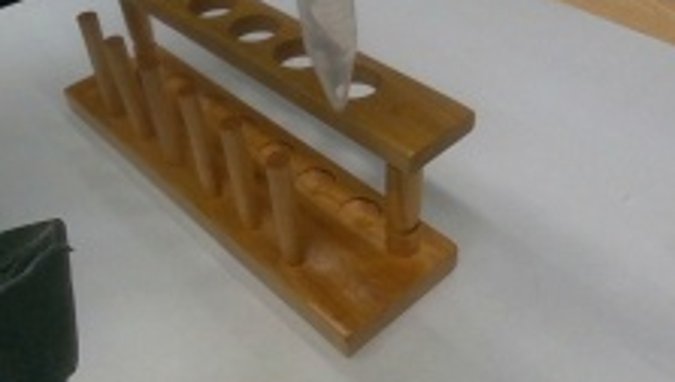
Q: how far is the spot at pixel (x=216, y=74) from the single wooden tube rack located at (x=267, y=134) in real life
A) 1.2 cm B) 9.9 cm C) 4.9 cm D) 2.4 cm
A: B
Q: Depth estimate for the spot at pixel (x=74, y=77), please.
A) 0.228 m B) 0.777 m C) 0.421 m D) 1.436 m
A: C
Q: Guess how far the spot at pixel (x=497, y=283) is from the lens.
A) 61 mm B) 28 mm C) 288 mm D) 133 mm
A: C
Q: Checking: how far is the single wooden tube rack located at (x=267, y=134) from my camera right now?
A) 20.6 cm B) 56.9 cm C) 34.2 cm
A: C
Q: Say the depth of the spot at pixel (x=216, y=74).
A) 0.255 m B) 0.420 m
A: B
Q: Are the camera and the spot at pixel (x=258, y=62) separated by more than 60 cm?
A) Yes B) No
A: B
